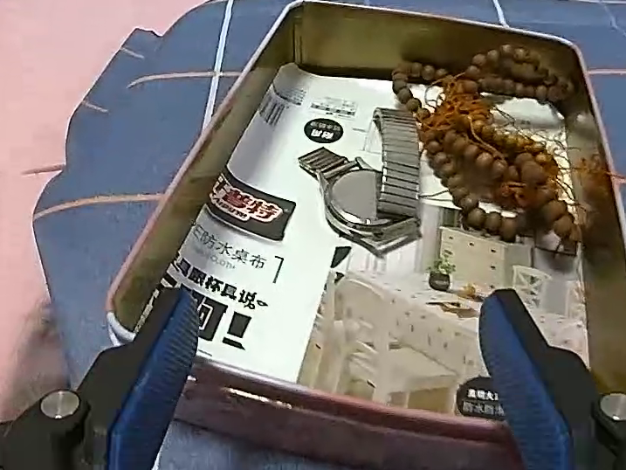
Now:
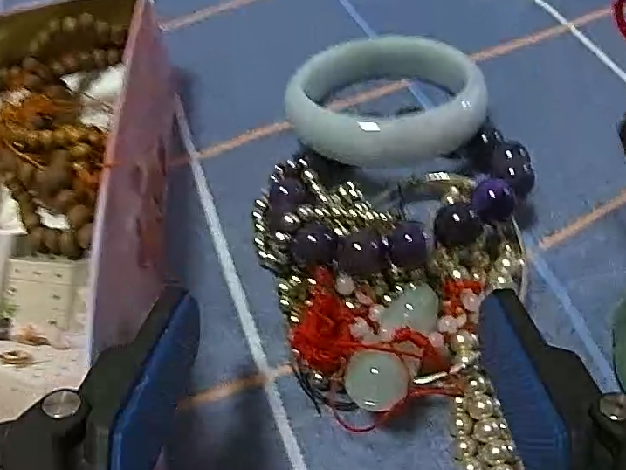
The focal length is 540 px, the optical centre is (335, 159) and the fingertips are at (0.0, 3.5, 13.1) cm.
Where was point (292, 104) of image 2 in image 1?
out of view
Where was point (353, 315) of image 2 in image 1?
out of view
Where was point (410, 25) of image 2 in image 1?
out of view
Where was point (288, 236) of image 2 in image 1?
out of view
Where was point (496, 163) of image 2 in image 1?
out of view
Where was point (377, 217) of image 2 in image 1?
out of view
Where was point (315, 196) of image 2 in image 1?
out of view
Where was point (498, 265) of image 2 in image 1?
out of view
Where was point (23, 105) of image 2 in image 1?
[473, 103]
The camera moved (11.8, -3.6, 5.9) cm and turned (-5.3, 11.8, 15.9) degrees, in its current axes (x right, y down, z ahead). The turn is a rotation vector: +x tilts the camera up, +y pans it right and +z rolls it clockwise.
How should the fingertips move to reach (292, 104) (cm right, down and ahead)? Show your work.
Same point in image 1: out of view, so can't triangulate
Estimated depth ≈ 18.2 cm
Right of the camera = (x − centre x) × depth / focal length = (292 − 335) × 18.2 / 540 = -1.4 cm
Down from the camera = (y − centre y) × depth / focal length = (104 − 159) × 18.2 / 540 = -1.9 cm
Offset = (right, down, depth) − fingertips = (-1.4, -1.9, 18.2) − (0.0, 3.5, 13.1) = (-1.4, -5.4, 5.1) cm
Would closing now pinch that exact spot? no
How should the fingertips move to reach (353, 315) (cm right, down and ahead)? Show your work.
Same point in image 1: out of view, so can't triangulate
Estimated depth ≈ 13.5 cm
Right of the camera = (x − centre x) × depth / focal length = (353 − 335) × 13.5 / 540 = 0.5 cm
Down from the camera = (y − centre y) × depth / focal length = (315 − 159) × 13.5 / 540 = 3.9 cm
Offset = (right, down, depth) − fingertips = (0.5, 3.9, 13.5) − (0.0, 3.5, 13.1) = (0.5, 0.4, 0.4) cm
Would closing now pinch that exact spot? yes
